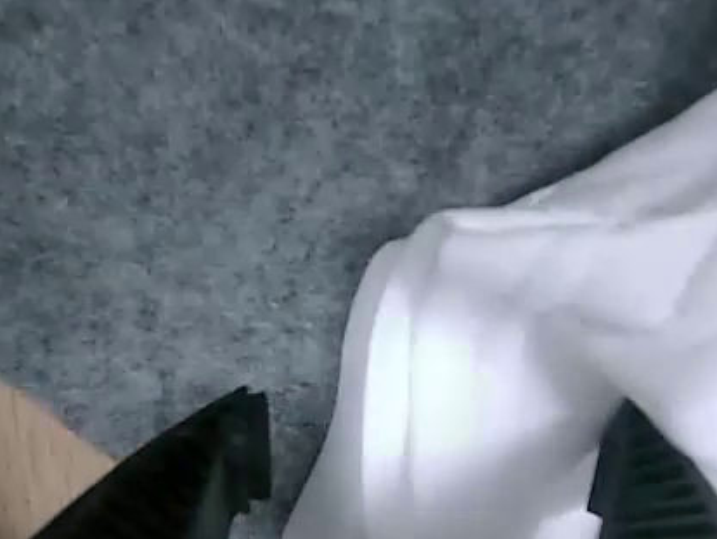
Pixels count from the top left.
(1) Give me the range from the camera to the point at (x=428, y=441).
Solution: About 12.8 cm
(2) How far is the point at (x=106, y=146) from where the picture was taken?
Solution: About 11.4 cm
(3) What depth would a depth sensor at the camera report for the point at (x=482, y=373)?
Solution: About 12.4 cm
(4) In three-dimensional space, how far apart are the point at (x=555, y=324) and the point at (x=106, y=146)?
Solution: About 7.2 cm
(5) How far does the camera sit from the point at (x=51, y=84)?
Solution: About 11.0 cm
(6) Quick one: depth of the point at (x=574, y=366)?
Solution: About 12.1 cm
